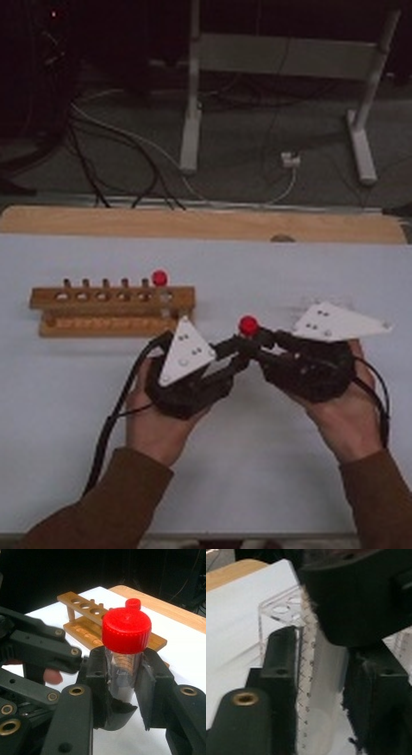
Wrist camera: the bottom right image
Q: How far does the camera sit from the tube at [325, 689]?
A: 91 millimeters
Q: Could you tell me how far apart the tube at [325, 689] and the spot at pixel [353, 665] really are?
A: 12 millimeters
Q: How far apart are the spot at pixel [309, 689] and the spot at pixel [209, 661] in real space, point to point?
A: 257 millimeters
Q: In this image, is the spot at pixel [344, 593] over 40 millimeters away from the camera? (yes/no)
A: Yes
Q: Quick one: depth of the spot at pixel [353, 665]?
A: 84 millimeters
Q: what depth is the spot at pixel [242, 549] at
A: 1468 millimeters
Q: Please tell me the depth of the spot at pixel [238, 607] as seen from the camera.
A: 419 millimeters
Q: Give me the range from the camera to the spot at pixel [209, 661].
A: 323 millimeters
